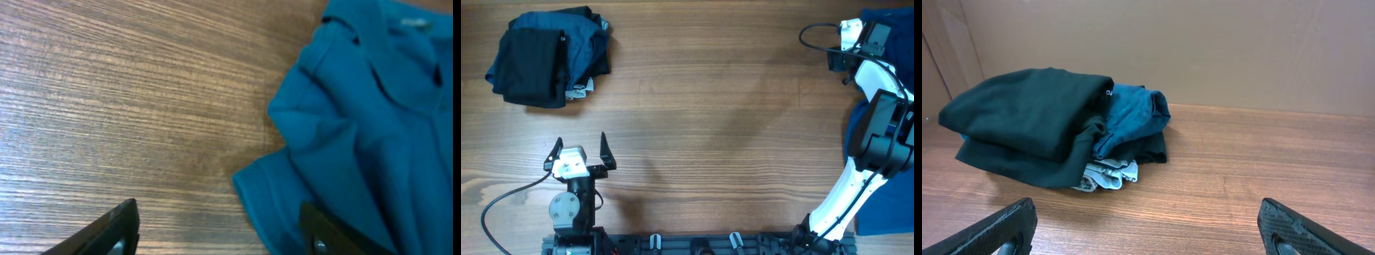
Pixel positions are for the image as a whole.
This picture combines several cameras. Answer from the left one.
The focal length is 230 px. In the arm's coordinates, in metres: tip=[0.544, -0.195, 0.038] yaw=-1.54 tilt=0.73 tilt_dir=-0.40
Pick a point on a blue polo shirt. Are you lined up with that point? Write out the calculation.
Blue polo shirt: at (362, 106)
Going straight down, the gripper lands at: (197, 201)
Error right in the image ≈ 0.101 m
Error up in the image ≈ 0.060 m
Image right, in the arm's axes = (cos(yaw), sin(yaw)) = (cos(-1.54), sin(-1.54)) = (0.031, -1.000)
Image up, in the arm's axes = (-sin(yaw), cos(yaw)) = (1.000, 0.031)
Move = error right · image right + error up · image up = 0.101 · (0.031, -1.000) + 0.060 · (1.000, 0.031) = (0.063, -0.099) m
Goal = tip + move = (0.544, -0.195) + (0.063, -0.099) = (0.607, -0.294) m
Distance to move = √(0.063² + (-0.099)²) = 0.117 m
Lined up (within 0.02 m)? 0.117 ≥ 0.02, so no
